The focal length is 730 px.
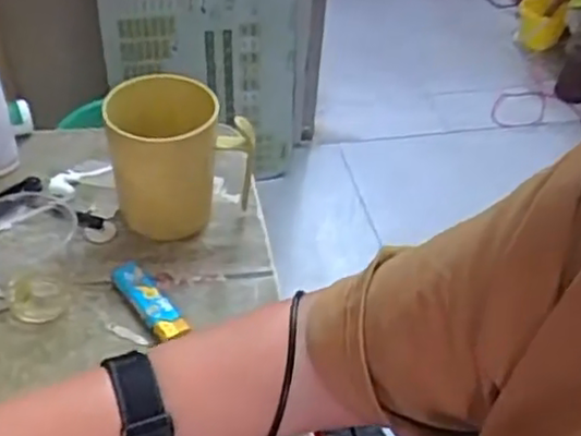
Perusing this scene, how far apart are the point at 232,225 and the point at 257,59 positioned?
1069 mm

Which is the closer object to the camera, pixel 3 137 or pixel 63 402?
pixel 63 402

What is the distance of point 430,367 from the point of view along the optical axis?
1.066ft

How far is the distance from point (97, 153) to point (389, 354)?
0.410 meters

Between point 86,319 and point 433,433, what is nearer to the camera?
point 433,433

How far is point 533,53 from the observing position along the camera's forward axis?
2245 mm

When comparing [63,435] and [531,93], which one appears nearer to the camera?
[63,435]

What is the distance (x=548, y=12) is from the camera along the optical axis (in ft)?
7.690

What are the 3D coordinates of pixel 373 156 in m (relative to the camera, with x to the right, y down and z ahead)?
(0.211, -0.157, 1.871)

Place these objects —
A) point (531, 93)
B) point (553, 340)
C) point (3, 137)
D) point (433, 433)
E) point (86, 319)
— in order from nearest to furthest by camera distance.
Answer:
point (553, 340), point (433, 433), point (86, 319), point (3, 137), point (531, 93)

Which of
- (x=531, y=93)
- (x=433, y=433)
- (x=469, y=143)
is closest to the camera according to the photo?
(x=433, y=433)

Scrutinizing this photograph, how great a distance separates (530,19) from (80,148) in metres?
2.012

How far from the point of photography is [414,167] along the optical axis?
6.128 ft

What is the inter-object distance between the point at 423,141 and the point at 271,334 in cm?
158.3

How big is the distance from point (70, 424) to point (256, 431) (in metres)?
0.095

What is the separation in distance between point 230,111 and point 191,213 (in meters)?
1.073

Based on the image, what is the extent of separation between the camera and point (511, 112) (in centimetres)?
203.4

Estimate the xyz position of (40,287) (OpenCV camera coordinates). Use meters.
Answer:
(-0.183, 0.051, 0.529)

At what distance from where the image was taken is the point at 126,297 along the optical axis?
21.04 inches

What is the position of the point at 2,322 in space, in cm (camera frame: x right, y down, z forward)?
(-20.5, 7.4, 51.3)

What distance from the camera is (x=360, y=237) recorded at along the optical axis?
1.623 metres

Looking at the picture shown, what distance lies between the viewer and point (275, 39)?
1613 mm

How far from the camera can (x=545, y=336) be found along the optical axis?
0.886ft
